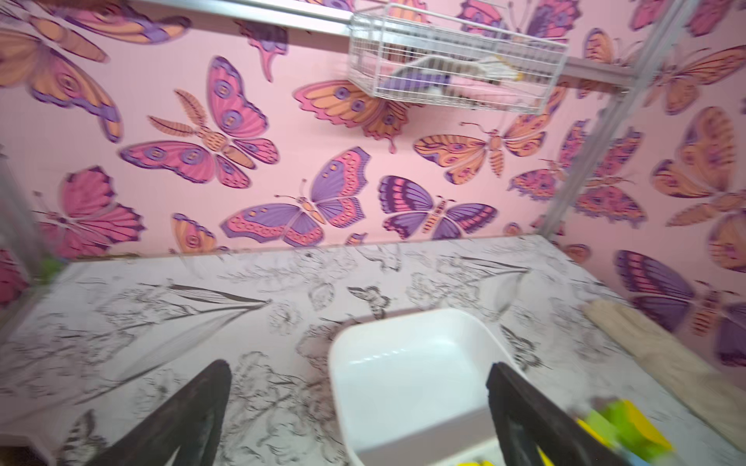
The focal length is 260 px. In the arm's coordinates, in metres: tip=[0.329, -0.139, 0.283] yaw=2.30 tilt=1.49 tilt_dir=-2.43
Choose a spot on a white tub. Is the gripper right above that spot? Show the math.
White tub: pixel (407, 383)
Spot straight below the gripper: below the picture
Gap right in the picture: about 0.110 m
Gap up in the picture: about 0.154 m
Picture right, in the arm's axes = (cos(yaw), sin(yaw)) = (cos(2.30), sin(2.30)) = (-0.666, 0.746)
Picture up, in the arm's axes = (-sin(yaw), cos(yaw)) = (-0.746, -0.666)
Move = gap right * picture right + gap up * picture up = 0.110 * (-0.666, 0.746) + 0.154 * (-0.746, -0.666) = (-0.188, -0.021) m
Target = tip + move = (0.329, -0.139) + (-0.188, -0.021) = (0.141, -0.160) m
Length of the move = sqrt((-0.188)^2 + (-0.021)^2) = 0.189 m
Lined up (within 0.02 m)? 0.189 >= 0.02, so no
